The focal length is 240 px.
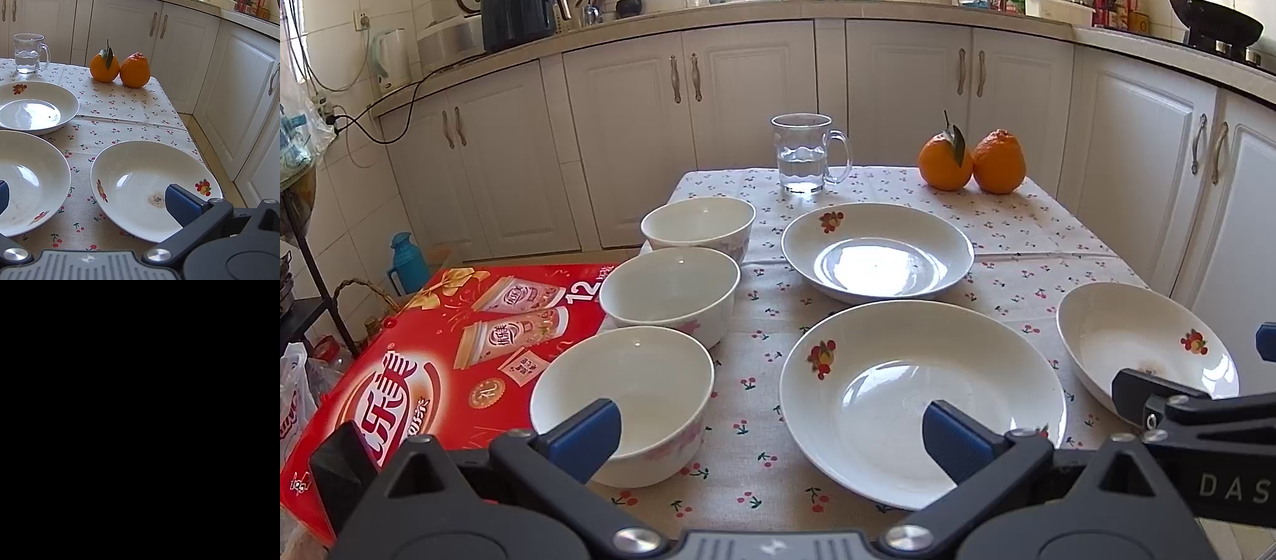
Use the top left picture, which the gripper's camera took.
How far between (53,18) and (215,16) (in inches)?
36.46

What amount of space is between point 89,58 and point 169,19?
509 millimetres

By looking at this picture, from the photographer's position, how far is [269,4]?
138.0cm

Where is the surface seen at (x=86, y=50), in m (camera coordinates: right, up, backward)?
(-0.286, 0.497, -1.261)

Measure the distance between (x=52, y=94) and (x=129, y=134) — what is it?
173 mm

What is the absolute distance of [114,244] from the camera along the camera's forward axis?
25.0 centimetres

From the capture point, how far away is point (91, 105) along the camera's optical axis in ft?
1.64

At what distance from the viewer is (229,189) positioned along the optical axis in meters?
1.15

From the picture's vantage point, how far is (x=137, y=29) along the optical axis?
1241mm

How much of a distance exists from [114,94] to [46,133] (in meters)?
0.25

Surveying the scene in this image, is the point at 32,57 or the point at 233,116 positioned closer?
the point at 32,57

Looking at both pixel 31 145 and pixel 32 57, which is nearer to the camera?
pixel 31 145

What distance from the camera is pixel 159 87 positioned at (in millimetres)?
678

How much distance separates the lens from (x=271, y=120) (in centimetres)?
91.4

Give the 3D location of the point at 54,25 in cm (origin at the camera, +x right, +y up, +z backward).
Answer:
(-43.5, 61.9, -114.1)

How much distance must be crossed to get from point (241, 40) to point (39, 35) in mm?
990

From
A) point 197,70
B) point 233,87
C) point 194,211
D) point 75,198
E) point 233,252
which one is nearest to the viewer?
point 233,252

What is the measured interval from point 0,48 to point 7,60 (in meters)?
0.72

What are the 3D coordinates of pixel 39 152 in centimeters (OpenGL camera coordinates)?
(-13.5, -1.8, -30.8)

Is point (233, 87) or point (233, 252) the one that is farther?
point (233, 87)

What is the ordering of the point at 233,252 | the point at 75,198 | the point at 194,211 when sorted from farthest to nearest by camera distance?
1. the point at 75,198
2. the point at 194,211
3. the point at 233,252

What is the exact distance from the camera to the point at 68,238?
239 mm

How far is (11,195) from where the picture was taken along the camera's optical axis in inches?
10.01
